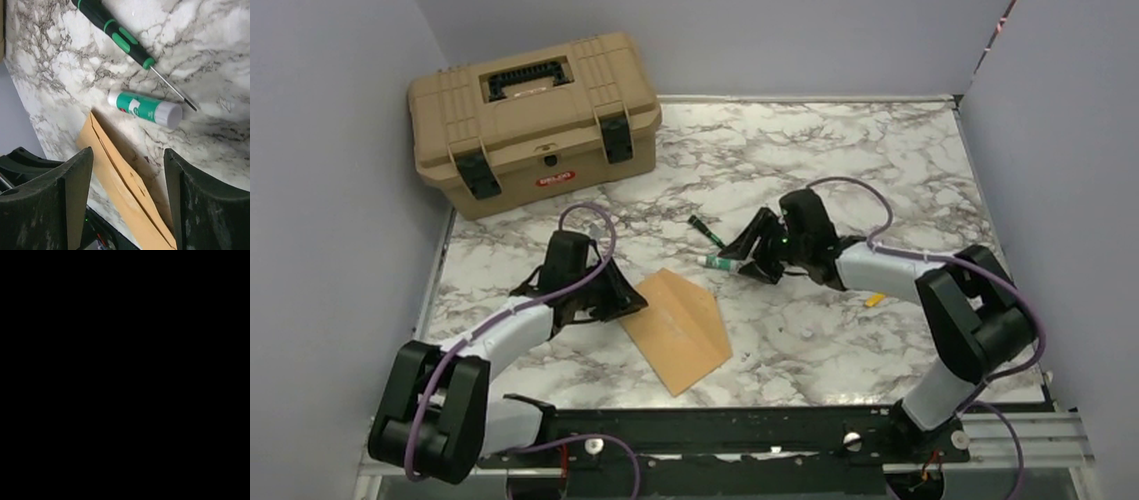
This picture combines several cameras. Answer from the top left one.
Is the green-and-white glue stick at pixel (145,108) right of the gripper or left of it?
right
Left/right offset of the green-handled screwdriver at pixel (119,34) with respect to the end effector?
7 mm to the left
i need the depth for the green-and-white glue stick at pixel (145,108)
around 164 mm
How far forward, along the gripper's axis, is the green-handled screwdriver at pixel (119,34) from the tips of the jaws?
around 79 mm
